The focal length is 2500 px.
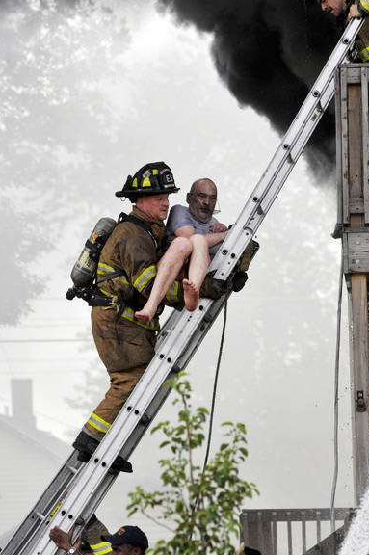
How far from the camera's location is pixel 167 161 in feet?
236

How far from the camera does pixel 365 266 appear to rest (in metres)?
15.5

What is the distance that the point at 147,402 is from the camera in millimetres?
14805

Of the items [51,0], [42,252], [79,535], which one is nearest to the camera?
[79,535]

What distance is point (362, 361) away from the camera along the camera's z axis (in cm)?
1536

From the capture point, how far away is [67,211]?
241ft

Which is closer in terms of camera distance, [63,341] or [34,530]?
[34,530]

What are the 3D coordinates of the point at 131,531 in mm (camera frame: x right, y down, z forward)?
(-297, 1423, 13968)

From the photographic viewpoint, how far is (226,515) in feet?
32.1

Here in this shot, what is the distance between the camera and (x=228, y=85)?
30718 millimetres

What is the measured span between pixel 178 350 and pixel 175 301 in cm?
69

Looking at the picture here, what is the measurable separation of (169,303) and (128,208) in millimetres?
49481

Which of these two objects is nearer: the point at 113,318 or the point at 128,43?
the point at 113,318

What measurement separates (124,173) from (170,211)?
57914 millimetres

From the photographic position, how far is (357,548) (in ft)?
49.0

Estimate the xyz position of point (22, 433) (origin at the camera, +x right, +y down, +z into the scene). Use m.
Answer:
(-5.10, 4.90, 78.57)

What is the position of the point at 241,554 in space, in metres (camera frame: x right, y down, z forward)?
(0.23, 1.12, 10.08)

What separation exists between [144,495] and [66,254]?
209 feet

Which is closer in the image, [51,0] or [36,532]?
[36,532]

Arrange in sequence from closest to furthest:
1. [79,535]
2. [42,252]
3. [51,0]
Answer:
[79,535], [51,0], [42,252]

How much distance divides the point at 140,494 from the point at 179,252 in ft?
16.9

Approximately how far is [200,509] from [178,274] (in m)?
5.68

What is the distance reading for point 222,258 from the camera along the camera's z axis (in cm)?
1529
